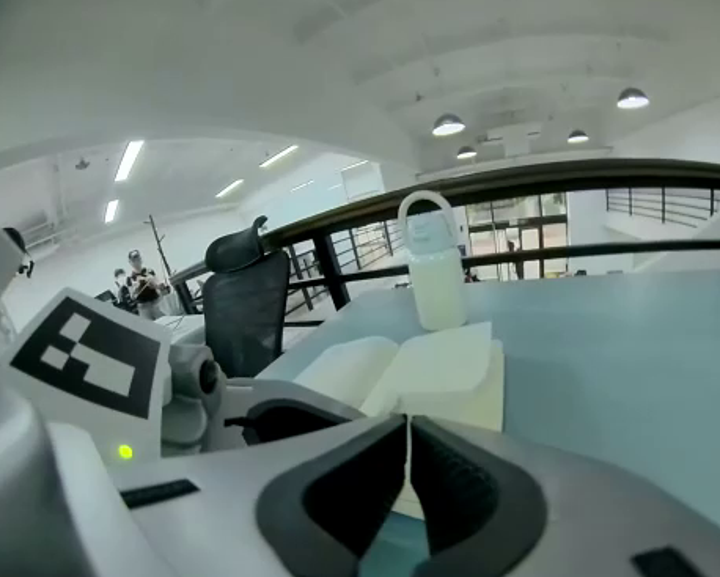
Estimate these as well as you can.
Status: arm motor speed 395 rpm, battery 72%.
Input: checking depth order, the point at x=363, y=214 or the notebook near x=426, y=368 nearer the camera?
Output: notebook near x=426, y=368
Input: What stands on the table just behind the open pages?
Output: It is a pale bottle with a loop handle.
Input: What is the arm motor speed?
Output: 395 rpm
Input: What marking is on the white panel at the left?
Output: A black and white square-block marker.
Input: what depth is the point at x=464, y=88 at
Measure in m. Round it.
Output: 3.42
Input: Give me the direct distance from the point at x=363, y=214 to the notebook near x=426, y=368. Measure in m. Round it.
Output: 0.55
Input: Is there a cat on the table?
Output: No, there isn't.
